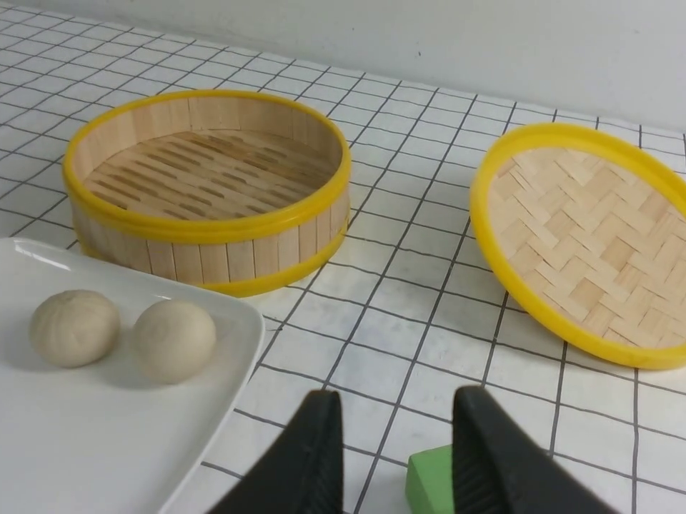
In reality, the round bamboo basket at (209, 170) is 204mm wide.
Between the round bamboo basket at (209, 170) and the green cube, the lens is nearest to the green cube.
